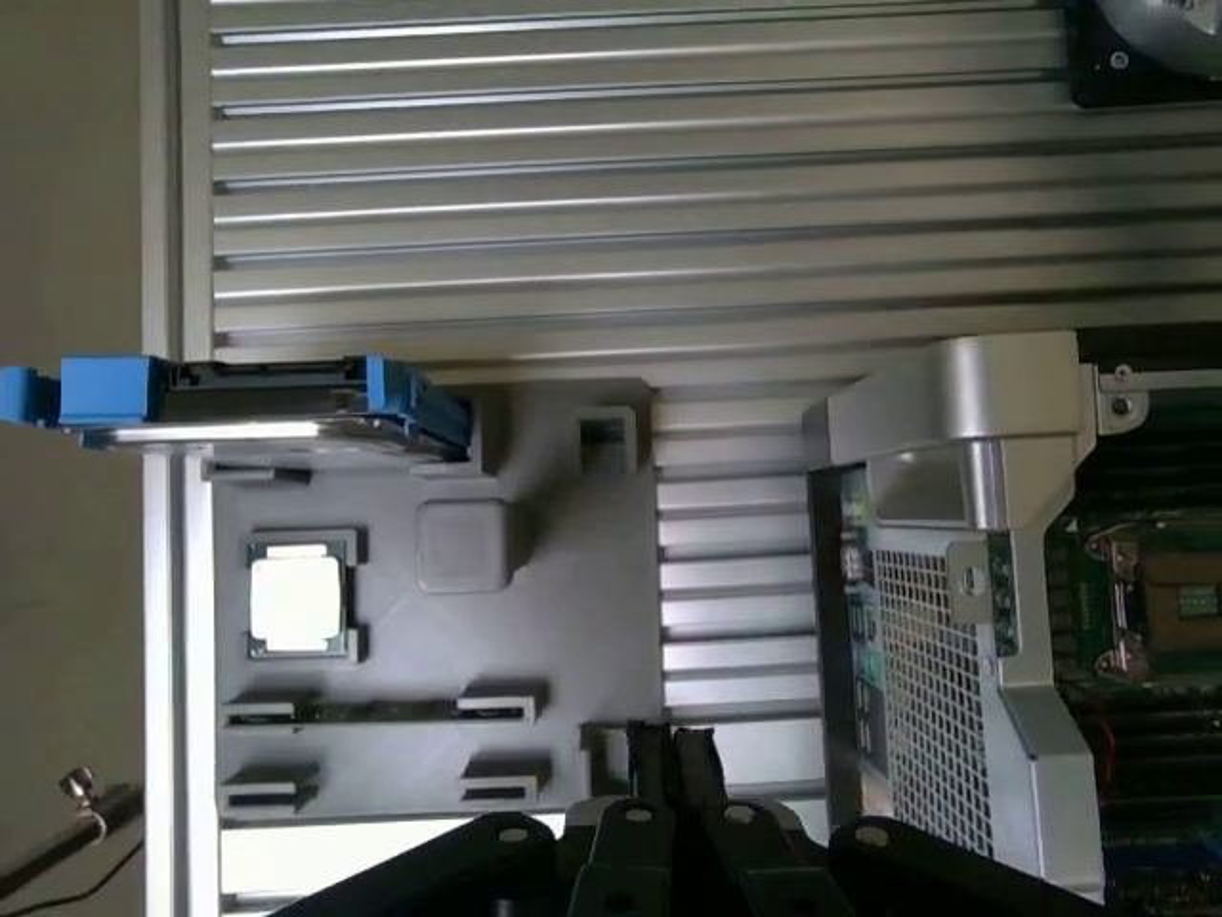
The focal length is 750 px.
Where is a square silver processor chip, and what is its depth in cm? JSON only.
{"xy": [294, 577], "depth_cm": 35.2}
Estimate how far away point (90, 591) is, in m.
1.193
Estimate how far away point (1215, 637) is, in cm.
35.4
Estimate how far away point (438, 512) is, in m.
0.230
